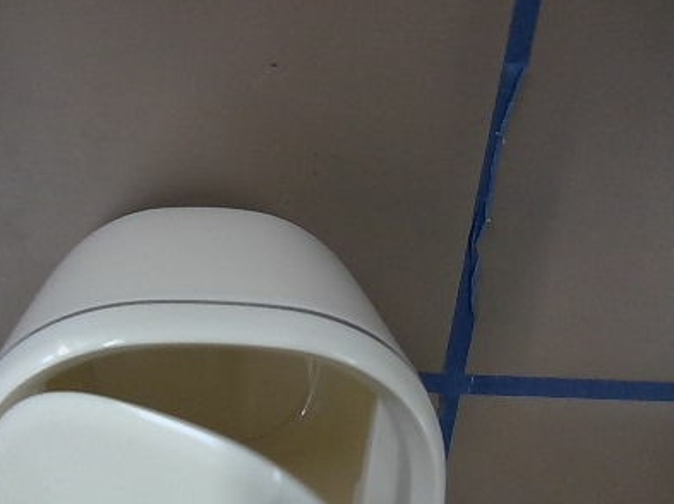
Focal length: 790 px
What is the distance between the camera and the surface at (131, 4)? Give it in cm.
28.4 cm
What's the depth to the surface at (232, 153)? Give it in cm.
30.8 cm
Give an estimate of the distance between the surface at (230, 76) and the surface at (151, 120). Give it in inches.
1.3 in
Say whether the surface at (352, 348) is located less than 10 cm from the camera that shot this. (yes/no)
no
